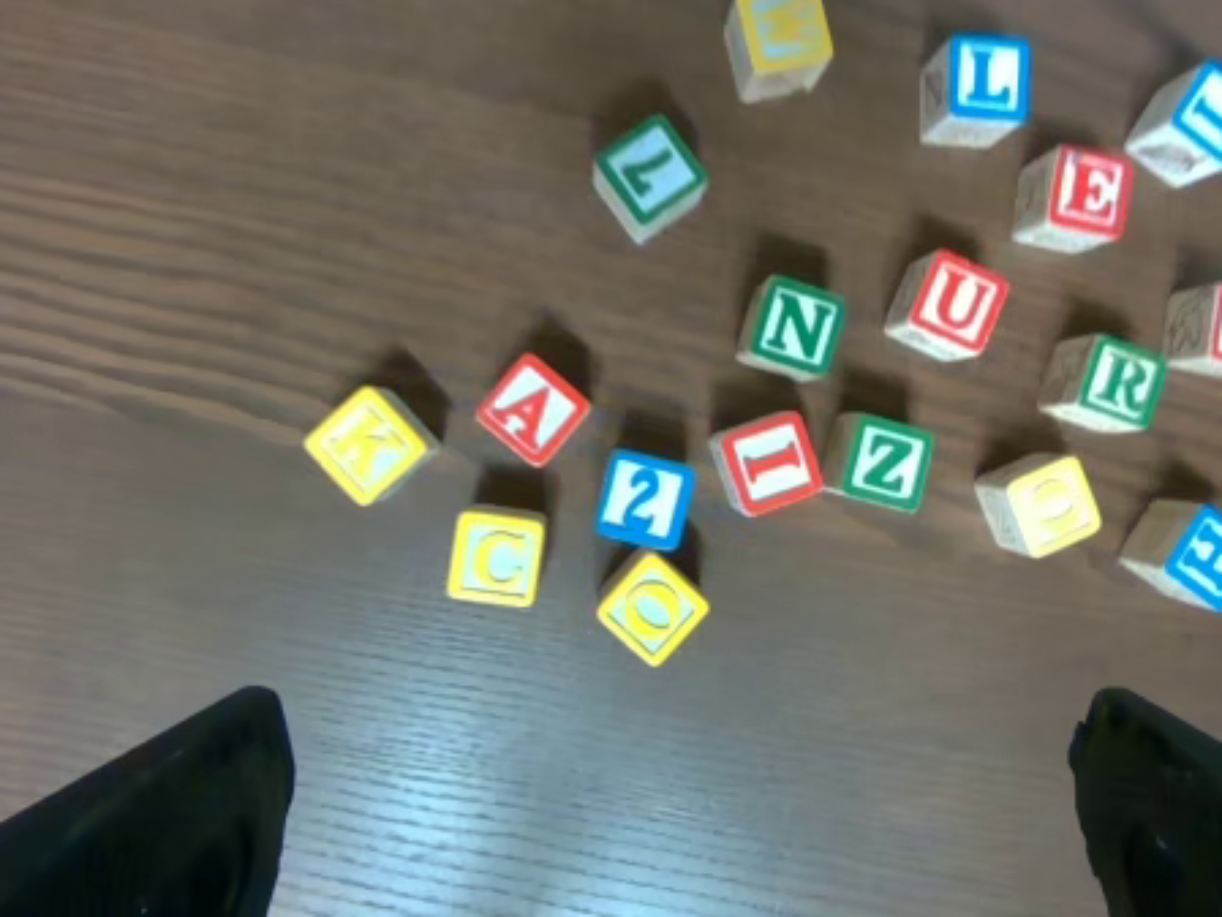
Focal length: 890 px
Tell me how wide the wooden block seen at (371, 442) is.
Looks like 3.4cm.
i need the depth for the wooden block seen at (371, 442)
About 29.9cm from the camera.
